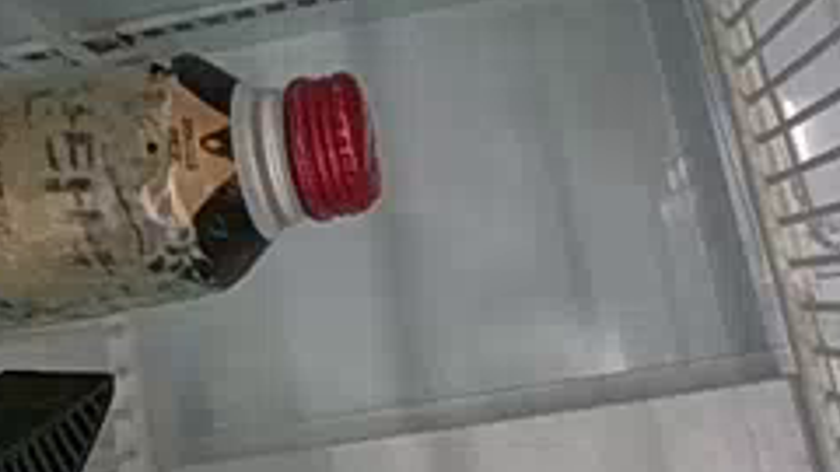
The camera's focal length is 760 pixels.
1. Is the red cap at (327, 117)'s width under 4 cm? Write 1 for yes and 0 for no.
1
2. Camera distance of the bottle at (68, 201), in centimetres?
17.6 cm.
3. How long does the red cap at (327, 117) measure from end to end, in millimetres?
34 mm.
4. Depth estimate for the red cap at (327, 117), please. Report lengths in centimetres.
18.6 cm.
